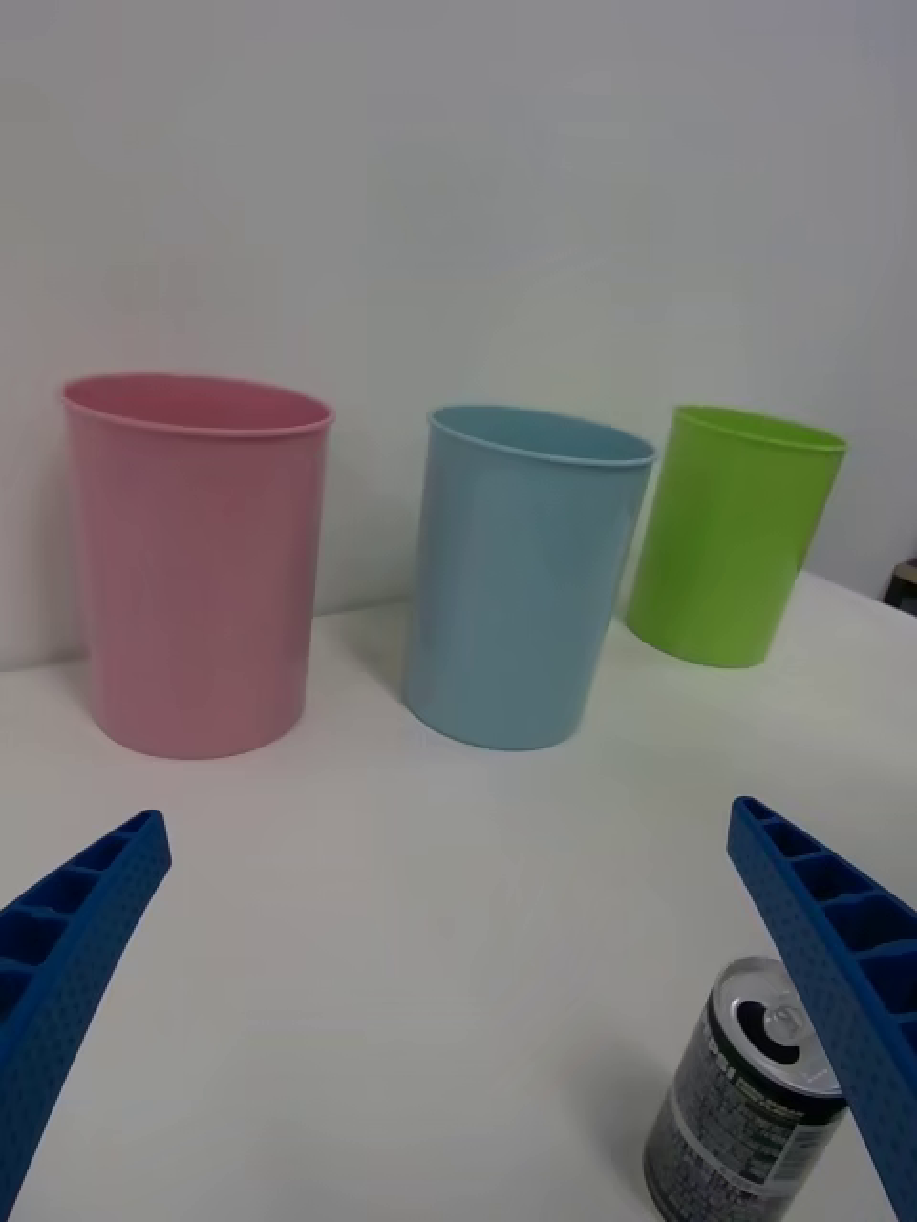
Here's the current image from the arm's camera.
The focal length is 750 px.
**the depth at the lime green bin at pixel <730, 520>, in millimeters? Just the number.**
676

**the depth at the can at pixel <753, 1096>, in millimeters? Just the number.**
245

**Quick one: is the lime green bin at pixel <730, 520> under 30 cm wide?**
yes

